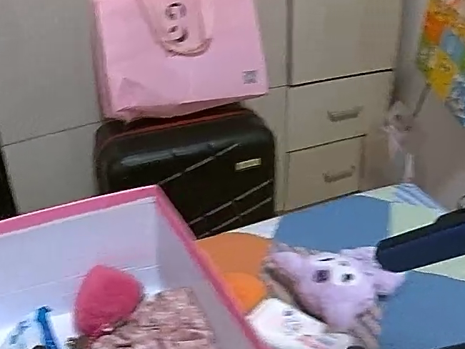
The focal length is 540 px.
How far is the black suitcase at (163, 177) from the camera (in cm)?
106.2
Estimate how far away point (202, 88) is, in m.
1.00
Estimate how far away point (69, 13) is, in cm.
97.4
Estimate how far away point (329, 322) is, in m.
0.41
